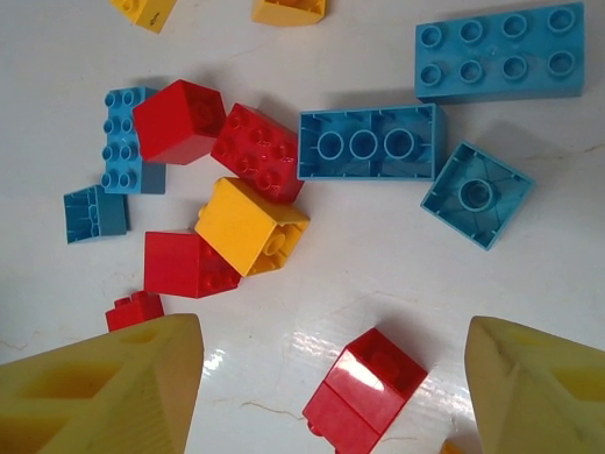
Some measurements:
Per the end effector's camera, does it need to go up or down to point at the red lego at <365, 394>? Down.
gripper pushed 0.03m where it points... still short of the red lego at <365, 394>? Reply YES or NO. YES.
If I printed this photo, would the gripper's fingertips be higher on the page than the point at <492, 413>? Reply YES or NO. YES.
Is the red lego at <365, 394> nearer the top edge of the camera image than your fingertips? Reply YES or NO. NO.
